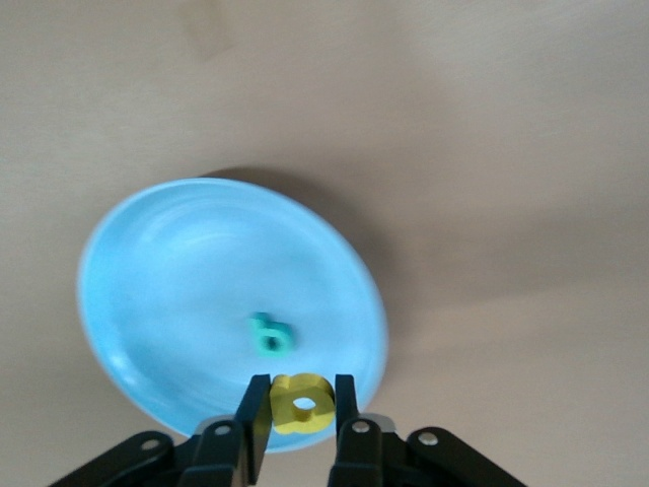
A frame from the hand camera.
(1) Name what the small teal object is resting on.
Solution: The blue plate
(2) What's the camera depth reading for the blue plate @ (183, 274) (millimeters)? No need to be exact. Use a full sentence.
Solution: The distance between the camera and the blue plate @ (183, 274) comes out to 260 mm.
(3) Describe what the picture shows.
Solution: A black gripper holds a yellow piece with a hole in it over a round blue plate that has a small teal piece on it, all above a plain beige surface.
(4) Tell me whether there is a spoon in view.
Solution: No, there is no spoon in view.
